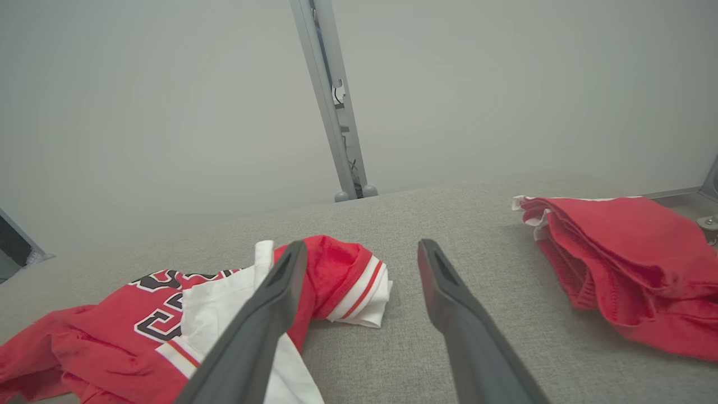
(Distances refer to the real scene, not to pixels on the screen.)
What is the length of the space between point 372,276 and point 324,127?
52.6 centimetres

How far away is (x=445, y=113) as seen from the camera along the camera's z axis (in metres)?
0.638

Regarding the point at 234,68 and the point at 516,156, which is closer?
the point at 234,68

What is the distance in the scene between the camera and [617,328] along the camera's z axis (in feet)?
0.526

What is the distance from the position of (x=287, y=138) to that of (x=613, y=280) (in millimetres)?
645

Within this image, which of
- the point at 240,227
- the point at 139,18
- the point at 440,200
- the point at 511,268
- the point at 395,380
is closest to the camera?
the point at 395,380

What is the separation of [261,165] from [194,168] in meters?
0.171

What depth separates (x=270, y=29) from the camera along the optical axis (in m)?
0.545

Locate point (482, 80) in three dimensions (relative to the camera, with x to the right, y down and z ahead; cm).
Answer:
(26.8, -31.2, 59.6)

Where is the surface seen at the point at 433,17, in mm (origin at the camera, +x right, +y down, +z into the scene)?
(145, -405, 534)

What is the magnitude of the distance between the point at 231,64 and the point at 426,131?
0.453 metres

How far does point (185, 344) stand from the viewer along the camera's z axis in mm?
206

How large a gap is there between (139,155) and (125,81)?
0.174 meters

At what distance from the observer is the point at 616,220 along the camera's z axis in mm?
220

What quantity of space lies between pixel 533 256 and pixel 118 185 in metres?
0.938

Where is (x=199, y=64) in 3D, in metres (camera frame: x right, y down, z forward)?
(-0.338, -0.337, 0.575)

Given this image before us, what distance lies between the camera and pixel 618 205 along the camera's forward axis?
263mm

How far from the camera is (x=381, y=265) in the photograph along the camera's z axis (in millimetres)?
229

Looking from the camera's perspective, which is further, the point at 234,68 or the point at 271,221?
the point at 234,68

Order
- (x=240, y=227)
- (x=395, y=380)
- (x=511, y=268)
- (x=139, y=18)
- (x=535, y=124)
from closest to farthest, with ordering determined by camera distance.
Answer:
(x=395, y=380) < (x=511, y=268) < (x=240, y=227) < (x=139, y=18) < (x=535, y=124)

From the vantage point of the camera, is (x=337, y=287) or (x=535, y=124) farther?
(x=535, y=124)

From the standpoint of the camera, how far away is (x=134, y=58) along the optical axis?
1.848ft

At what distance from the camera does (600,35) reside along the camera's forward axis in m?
0.541
